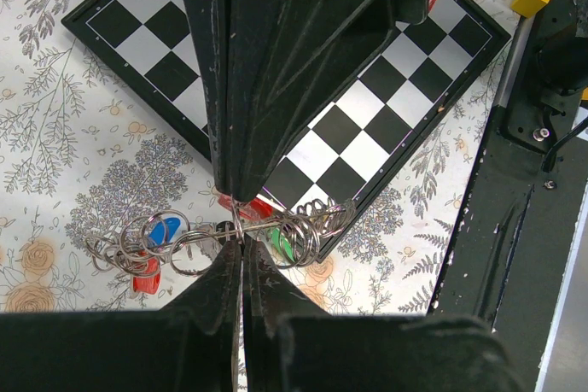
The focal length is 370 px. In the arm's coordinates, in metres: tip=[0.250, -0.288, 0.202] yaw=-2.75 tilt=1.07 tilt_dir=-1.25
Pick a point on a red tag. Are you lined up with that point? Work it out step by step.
Red tag: at (146, 284)
Going straight down, the gripper lands at: (225, 262)
Error right in the image ≈ -0.068 m
Error up in the image ≈ -0.020 m
Image right, in the arm's axes = (cos(yaw), sin(yaw)) = (cos(-2.75), sin(-2.75)) = (-0.924, -0.382)
Image up, in the arm's axes = (-sin(yaw), cos(yaw)) = (0.382, -0.924)
Move = error right · image right + error up · image up = -0.068 · (-0.924, -0.382) + (-0.020) · (0.382, -0.924) = (0.055, 0.044) m
Goal = tip + move = (0.250, -0.288) + (0.055, 0.044) = (0.305, -0.244) m
Distance to move = √(0.055² + 0.044²) = 0.070 m
Lined up (within 0.02 m)? 0.070 ≥ 0.02, so no
